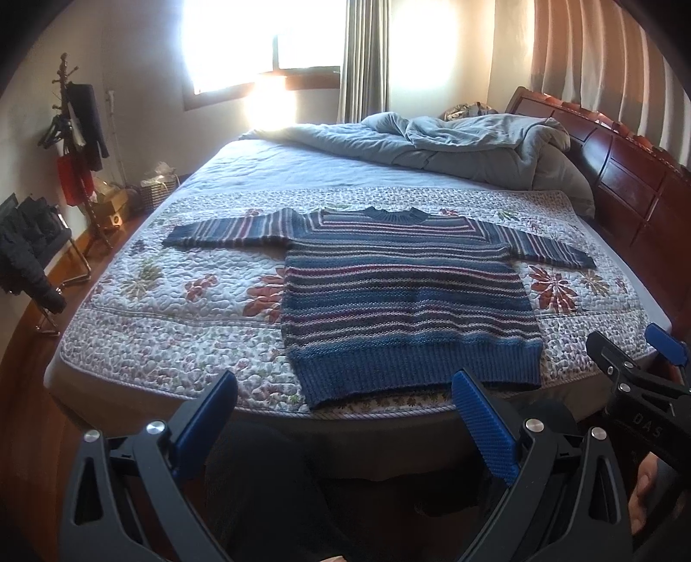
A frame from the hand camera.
For the spot at <487, 99> versus the spot at <177, 388>, the deeper object is the spot at <487, 99>.
The spot at <475, 182> is at a depth of 0.950m.
Of the spot at <379, 223> and the spot at <314, 91>, the one with the larger depth is the spot at <314, 91>.
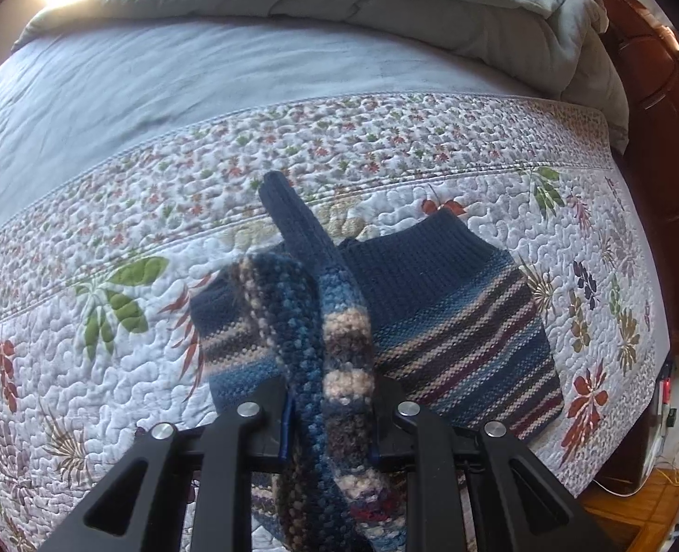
For the spot at <503, 153> versus the spot at <274, 454>, the deeper object is the spot at <503, 153>.
The spot at <537, 343> is at a depth of 0.256m.
Of the spot at <198, 257> and the spot at <237, 413>, the one with the larger depth is the spot at <198, 257>.
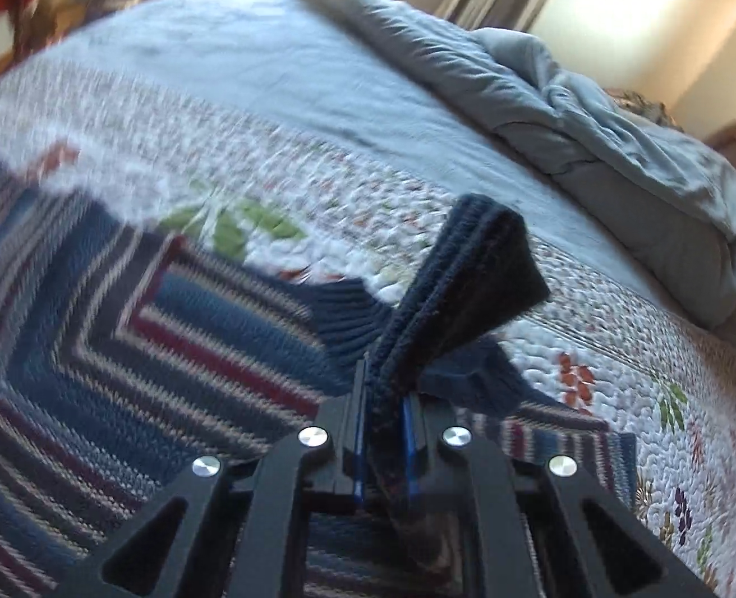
For the spot at <458, 271> versus the spot at <194, 124>, the deeper object is the spot at <194, 124>.
The spot at <483, 419> is at a depth of 0.221m.
Of the spot at <451, 32> and the spot at <633, 87>, the one with the larger depth is the spot at <633, 87>.
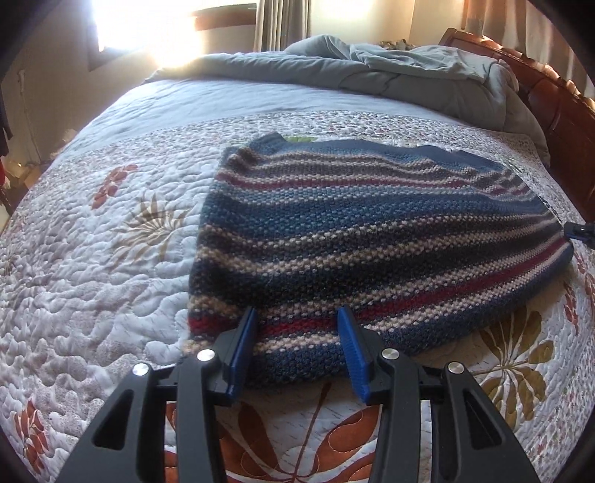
For the spot at <473, 125> versus the spot at <302, 422>, the deeper object is the spot at <473, 125>.
The spot at <112, 345> is at a depth of 0.102m.
Of the spot at <149, 215> and the spot at <459, 196>, the one with the larger depth is the spot at <149, 215>.
